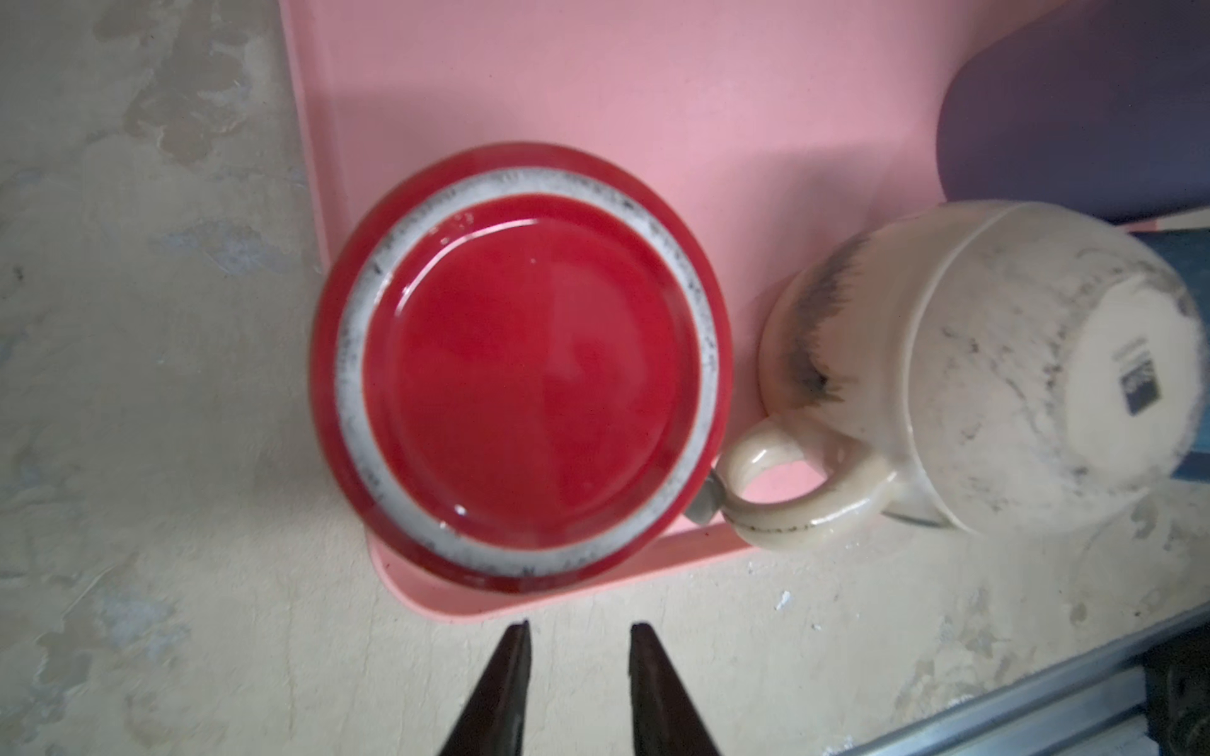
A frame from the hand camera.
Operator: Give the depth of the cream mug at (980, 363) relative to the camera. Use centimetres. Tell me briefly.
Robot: Approximately 10.3 cm.
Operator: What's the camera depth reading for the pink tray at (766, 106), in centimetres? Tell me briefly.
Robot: The camera is 17.5 cm from the pink tray at (766, 106).
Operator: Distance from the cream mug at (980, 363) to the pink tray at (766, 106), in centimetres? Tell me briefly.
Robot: I'd say 12.5 cm.
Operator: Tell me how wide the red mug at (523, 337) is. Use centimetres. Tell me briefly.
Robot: 7.7 cm or so.
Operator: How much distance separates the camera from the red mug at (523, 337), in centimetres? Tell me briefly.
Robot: The red mug at (523, 337) sits about 7.8 cm away.
